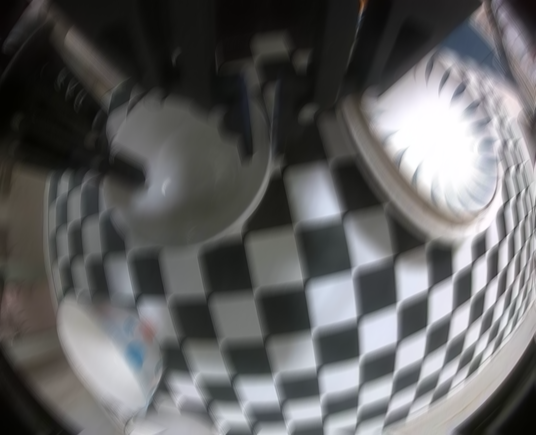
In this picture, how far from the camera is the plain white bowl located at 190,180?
Approx. 15.2 cm
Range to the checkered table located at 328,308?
Approx. 14.9 cm
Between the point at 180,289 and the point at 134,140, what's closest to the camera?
The point at 134,140
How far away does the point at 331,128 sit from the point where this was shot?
Approx. 16.7 cm
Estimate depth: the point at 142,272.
Approx. 16.3 cm
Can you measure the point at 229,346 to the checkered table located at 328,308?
Approx. 9.2 cm
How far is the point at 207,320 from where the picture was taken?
Approx. 15.4 cm
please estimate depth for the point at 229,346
Approx. 15.0 cm
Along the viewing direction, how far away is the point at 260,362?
Approx. 14.6 cm
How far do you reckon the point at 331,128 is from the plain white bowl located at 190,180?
Approx. 12.7 cm
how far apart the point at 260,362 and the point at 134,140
Approx. 21.8 cm
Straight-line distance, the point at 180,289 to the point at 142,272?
Approx. 4.4 cm
